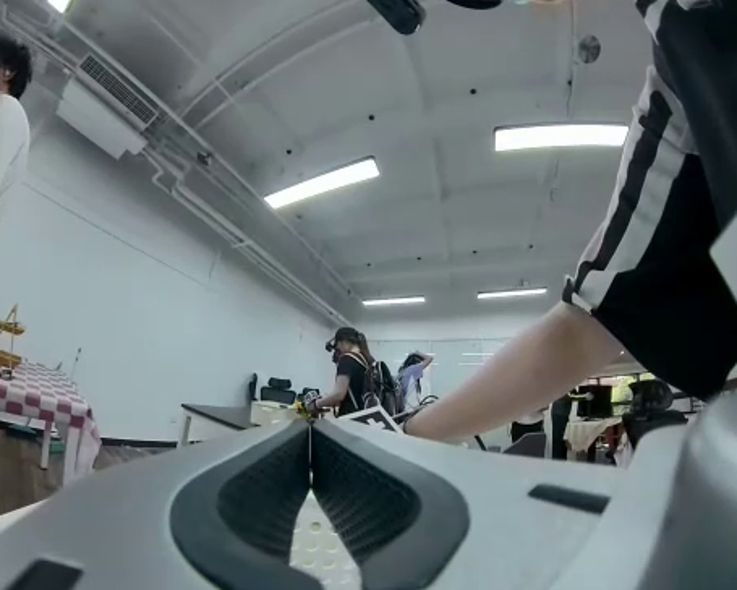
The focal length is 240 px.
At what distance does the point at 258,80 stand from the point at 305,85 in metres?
0.473

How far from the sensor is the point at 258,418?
4.394 ft

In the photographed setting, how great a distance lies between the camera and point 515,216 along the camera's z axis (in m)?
3.594

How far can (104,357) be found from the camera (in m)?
1.445

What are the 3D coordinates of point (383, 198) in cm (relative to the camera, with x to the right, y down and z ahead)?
(23.4, -134.9, 338.0)

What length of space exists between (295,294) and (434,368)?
10.343 feet

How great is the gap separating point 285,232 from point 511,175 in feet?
11.194

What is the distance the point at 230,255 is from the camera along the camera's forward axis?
10.208 ft

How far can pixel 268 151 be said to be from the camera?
2522 mm

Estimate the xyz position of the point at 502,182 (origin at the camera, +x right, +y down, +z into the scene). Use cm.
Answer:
(179.8, -144.9, 300.7)

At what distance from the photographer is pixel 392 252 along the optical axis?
4647mm

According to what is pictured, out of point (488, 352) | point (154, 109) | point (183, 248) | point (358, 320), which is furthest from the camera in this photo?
point (358, 320)

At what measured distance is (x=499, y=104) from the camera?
204.4 centimetres

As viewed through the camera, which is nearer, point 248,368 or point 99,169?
point 99,169

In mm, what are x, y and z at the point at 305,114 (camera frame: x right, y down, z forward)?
(-563, -1874, 2151)

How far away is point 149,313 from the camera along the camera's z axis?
1950 millimetres

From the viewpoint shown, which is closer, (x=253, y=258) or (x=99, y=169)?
(x=99, y=169)

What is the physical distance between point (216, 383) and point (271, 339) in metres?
1.255

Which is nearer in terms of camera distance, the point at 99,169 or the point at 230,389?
the point at 99,169

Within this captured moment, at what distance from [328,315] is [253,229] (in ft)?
8.923

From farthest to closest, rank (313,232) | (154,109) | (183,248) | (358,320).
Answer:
(358,320) > (313,232) > (183,248) > (154,109)

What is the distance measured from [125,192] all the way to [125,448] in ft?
8.897

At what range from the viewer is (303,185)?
2062 mm
